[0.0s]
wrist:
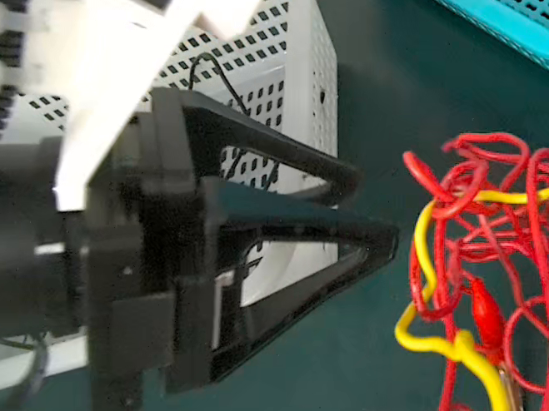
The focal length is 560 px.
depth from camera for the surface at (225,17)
The depth is 16.4 cm.
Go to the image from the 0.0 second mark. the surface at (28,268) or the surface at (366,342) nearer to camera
That's the surface at (28,268).
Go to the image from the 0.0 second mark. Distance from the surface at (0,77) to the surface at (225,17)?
Around 6.1 cm, point to point.
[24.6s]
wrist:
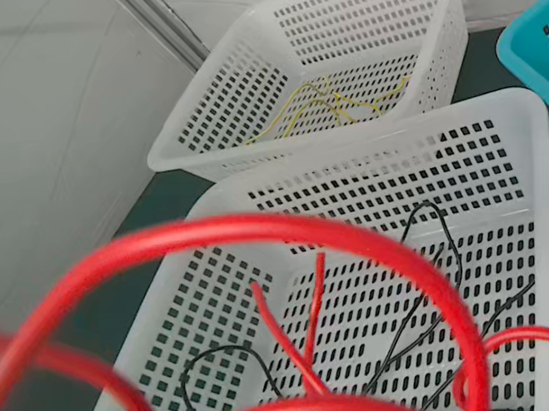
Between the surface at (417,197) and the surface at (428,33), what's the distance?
Estimated: 14.6 cm.
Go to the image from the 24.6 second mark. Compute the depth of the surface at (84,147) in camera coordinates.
Estimated at 89.8 cm.
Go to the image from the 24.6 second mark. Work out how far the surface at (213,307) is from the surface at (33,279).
That's roughly 38.0 cm.
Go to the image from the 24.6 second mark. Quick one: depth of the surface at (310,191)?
54.0 cm, roughly.
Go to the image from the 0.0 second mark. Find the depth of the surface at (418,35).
Roughly 42.2 cm.
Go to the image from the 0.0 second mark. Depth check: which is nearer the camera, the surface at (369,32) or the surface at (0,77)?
The surface at (0,77).
